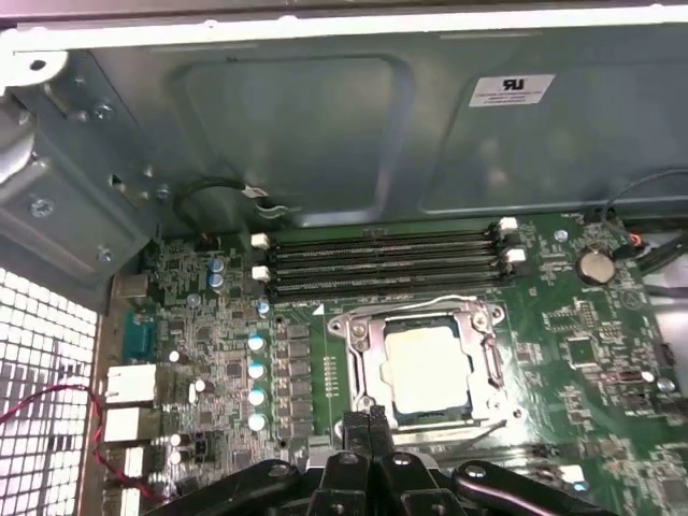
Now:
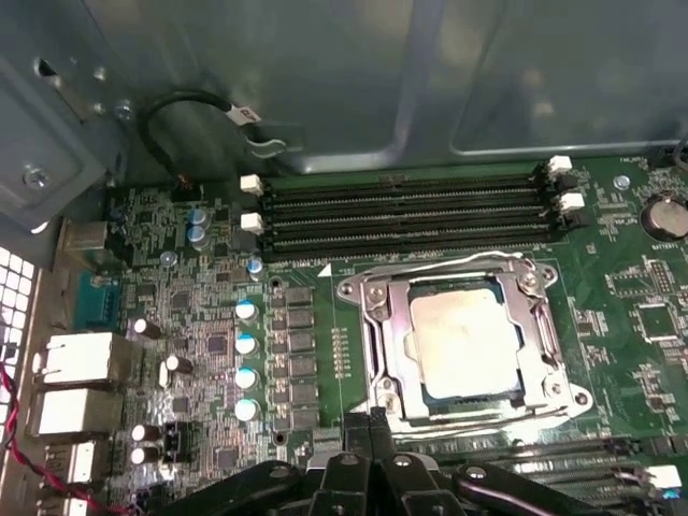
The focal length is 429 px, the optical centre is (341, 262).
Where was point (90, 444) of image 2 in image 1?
[140, 448]
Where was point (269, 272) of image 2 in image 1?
[274, 311]
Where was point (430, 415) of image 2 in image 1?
[399, 426]
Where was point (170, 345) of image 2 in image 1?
[196, 370]
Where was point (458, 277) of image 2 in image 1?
[424, 316]
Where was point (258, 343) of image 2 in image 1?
[266, 369]
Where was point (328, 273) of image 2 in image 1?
[321, 312]
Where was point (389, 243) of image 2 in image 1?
[370, 288]
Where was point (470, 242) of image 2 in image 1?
[435, 287]
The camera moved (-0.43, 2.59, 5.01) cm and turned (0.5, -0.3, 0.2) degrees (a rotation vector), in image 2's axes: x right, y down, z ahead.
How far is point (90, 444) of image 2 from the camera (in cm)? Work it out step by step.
Same point in image 1: (140, 448)
Lens distortion: small
Corrected for the turn = (140, 448) rotated by (-0.5, 0.3, -0.2) degrees = (143, 453)
Shift in x = 143 − 90 = 53 px
Pixels from centre = 143 − 341 = -198 px
Depth = (focal length × move right − pixels from centre × move ahead) / shift = (429 × (-0.43) − (-198) × 5.01) / 53 = (-184.47 − (-991.98)) / 53 = 807.51 / 53 = 15.2 cm
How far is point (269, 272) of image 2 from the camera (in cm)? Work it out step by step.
Same point in image 1: (274, 311)
Lens distortion: small
Corrected for the turn = (274, 311) rotated by (-0.5, 0.3, -0.2) degrees = (276, 315)
Shift in y = 315 − 272 = 43 px
Pixels from centre = 315 − 262 = 53 px
Depth = (focal length × move down − pixels from centre × move ahead) / shift = (429 × 2.59 − 53 × 5.01) / 43 = (1111.11 − 265.53) / 43 = 845.58 / 43 = 19.7 cm
